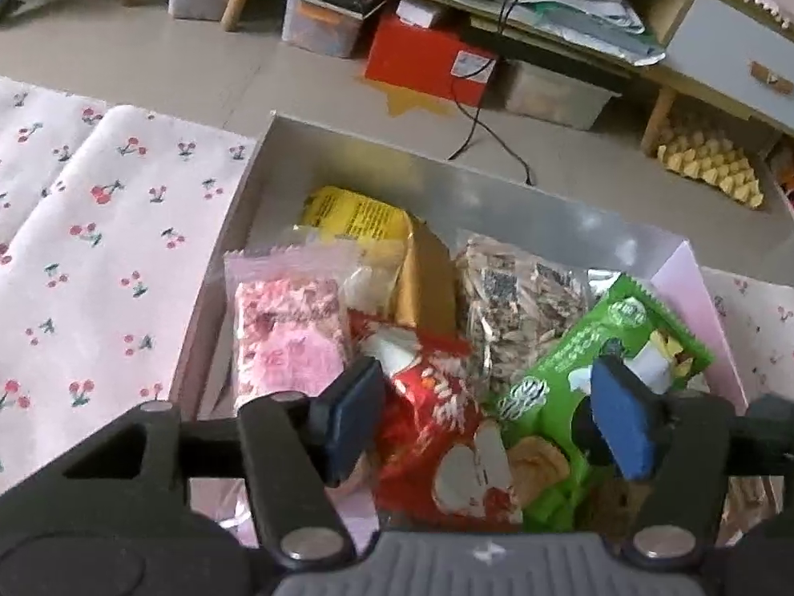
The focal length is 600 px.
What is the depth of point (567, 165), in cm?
108.7
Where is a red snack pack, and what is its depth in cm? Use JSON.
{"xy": [444, 438], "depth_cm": 16.9}
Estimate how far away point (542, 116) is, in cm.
116.0
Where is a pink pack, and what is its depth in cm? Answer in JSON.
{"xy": [288, 335], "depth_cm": 17.3}
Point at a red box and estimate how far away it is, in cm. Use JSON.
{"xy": [428, 58], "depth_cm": 102.9}
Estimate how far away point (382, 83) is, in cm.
105.4
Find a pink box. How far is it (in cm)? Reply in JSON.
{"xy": [684, 279], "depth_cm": 33.9}
